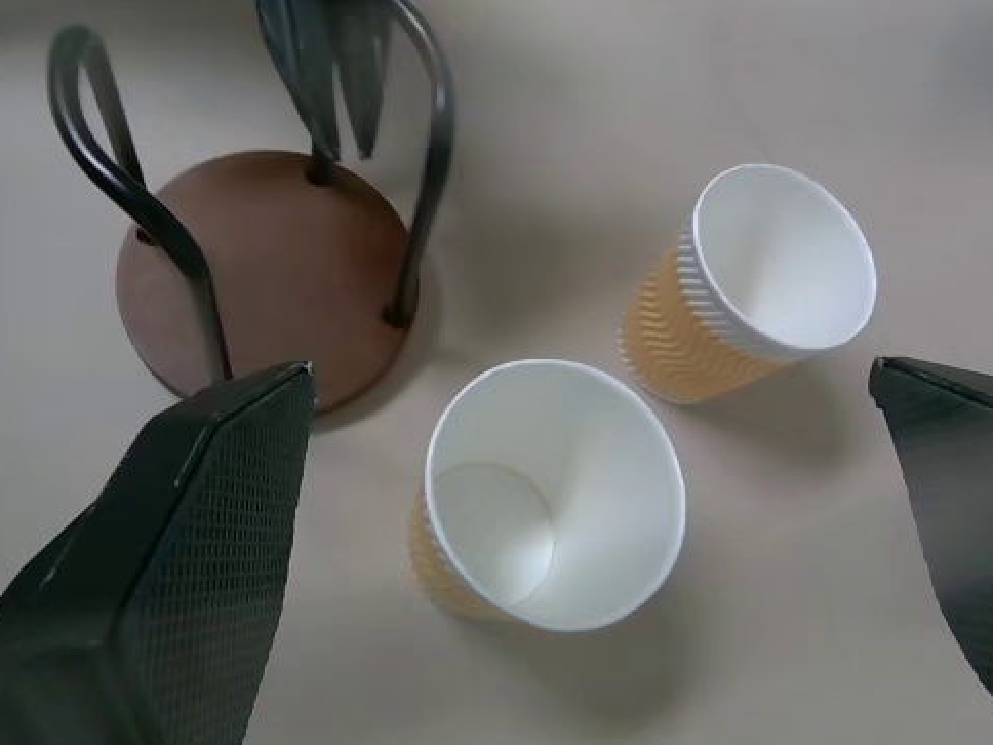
Q: Please estimate the real-world length of the paper cup at (764, 286), taking its longest visible dimension. Tell me briefly.
A: About 3.9 inches, I think.
Q: Can I get the width of the paper cup at (764, 286)? Tell me briefly.
A: 2.7 inches
Q: How far does the camera sit from the paper cup at (764, 286)? Answer in a sentence.
A: I'd say 13.1 inches.
